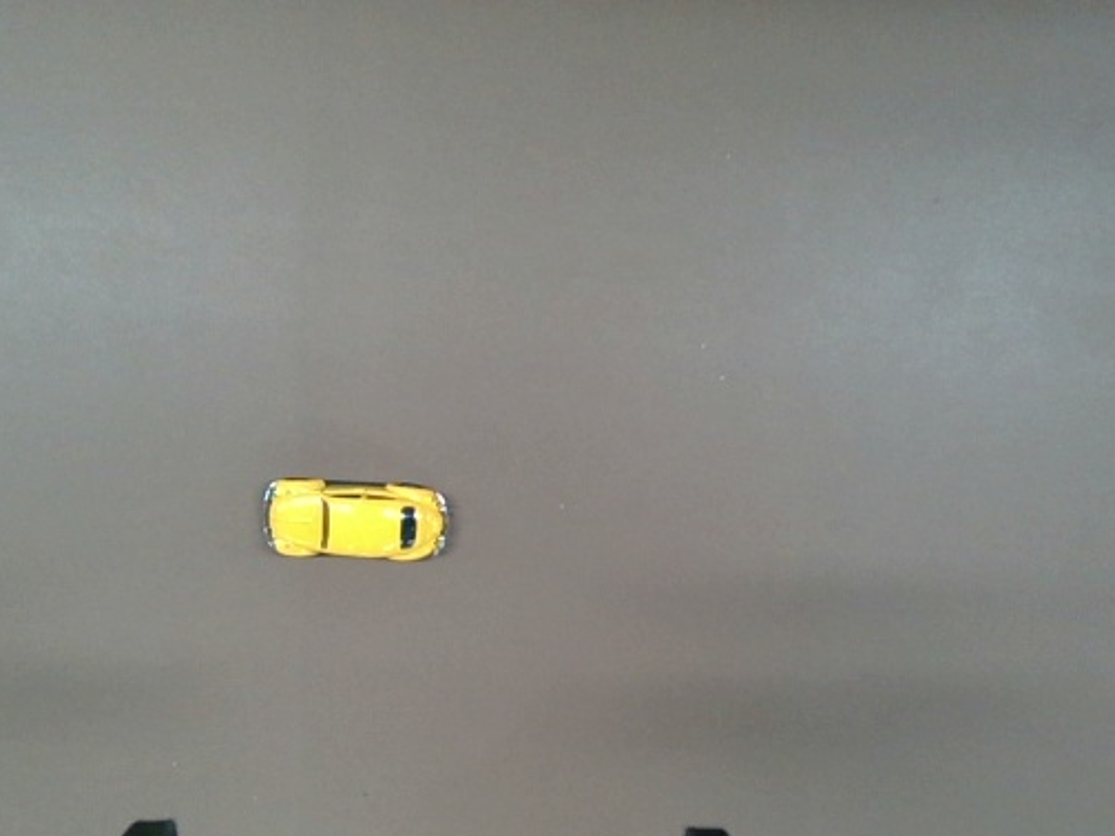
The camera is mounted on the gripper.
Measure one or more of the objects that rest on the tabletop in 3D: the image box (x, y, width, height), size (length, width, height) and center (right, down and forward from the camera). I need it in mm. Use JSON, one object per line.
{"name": "yellow toy car", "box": [263, 478, 186, 84], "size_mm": [111, 47, 32], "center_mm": [-123, 61, 514]}

